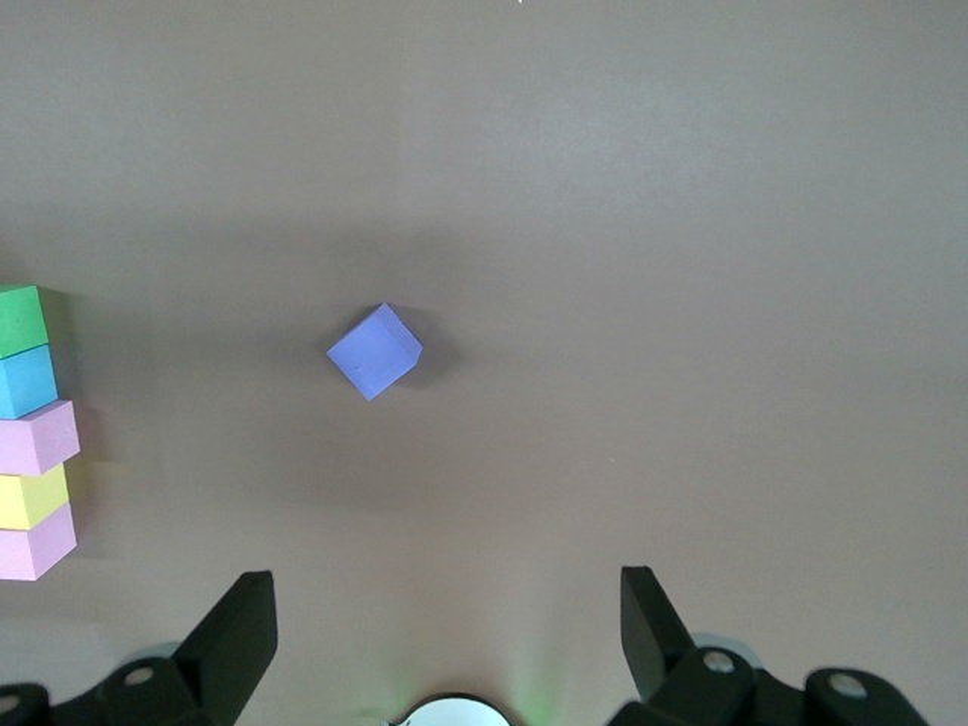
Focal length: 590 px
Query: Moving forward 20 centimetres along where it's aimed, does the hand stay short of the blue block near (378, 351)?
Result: yes
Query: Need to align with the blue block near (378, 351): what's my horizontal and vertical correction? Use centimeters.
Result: 8.6 to the left and 2.9 up
